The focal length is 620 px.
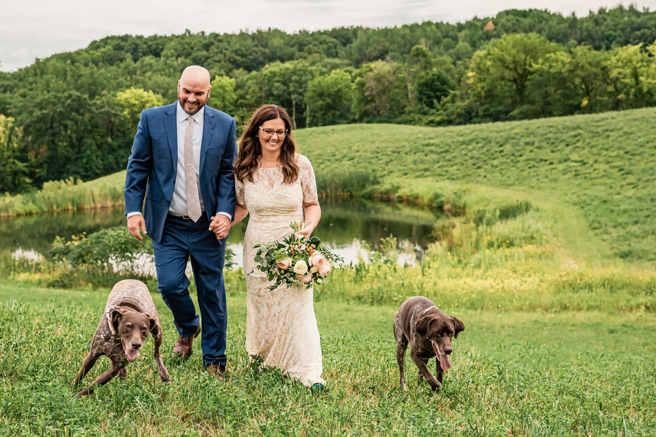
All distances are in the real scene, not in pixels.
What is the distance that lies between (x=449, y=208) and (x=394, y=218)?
3.52 meters

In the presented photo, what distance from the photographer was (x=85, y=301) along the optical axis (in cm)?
1200

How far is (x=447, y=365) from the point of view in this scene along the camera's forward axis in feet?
16.4

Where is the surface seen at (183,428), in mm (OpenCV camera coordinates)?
(-944, 1365, 4015)

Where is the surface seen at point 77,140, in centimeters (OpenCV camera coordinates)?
(-2725, -844, 6592)

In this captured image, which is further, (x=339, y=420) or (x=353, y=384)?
(x=353, y=384)

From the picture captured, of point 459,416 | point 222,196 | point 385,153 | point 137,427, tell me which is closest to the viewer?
point 137,427

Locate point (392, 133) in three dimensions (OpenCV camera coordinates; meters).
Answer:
(5.80, -7.69, 56.21)

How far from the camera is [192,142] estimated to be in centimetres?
550

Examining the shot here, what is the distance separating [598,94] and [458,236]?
4914 cm

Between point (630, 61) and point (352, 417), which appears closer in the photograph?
point (352, 417)

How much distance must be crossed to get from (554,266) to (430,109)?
63.8m

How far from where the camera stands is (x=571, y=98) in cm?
6496

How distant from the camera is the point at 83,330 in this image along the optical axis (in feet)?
22.1

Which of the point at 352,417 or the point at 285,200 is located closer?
the point at 352,417

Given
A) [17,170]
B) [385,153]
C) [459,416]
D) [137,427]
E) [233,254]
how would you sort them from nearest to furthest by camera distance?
[137,427], [459,416], [233,254], [385,153], [17,170]

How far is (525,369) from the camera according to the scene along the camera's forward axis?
724 cm

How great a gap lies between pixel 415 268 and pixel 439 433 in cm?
1317

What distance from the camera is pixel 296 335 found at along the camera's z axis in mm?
5555

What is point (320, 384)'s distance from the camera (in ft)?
17.6

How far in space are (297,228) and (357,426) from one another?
1991 mm

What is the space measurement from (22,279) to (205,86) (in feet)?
42.5

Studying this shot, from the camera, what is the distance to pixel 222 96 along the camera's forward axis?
72.9 meters
